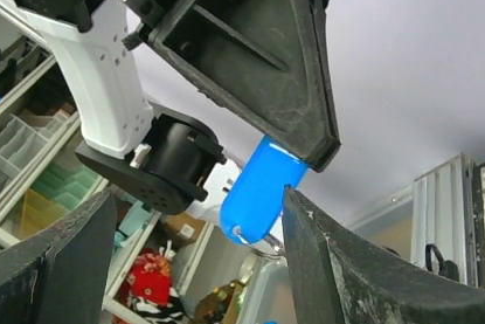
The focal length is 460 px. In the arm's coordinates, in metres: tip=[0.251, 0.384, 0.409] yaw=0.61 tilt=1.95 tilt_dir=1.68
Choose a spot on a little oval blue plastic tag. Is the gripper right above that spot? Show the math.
Little oval blue plastic tag: at (251, 208)
Going straight down, the gripper lands at: (257, 242)
Gap right in the image ≈ 0.006 m
Gap up in the image ≈ 0.010 m
Image right, in the arm's axes = (cos(yaw), sin(yaw)) = (cos(0.61), sin(0.61)) = (0.820, 0.573)
Image up, in the arm's axes = (-sin(yaw), cos(yaw)) = (-0.573, 0.820)
Move = gap right · image right + gap up · image up = 0.006 · (0.820, 0.573) + 0.010 · (-0.573, 0.820) = (-0.001, 0.012) m
Goal = tip + move = (0.251, 0.384) + (-0.001, 0.012) = (0.250, 0.396) m
Length of the move = √((-0.001)² + 0.012²) = 0.012 m
Lined up (within 0.02 m)? 0.012 < 0.02, so yes
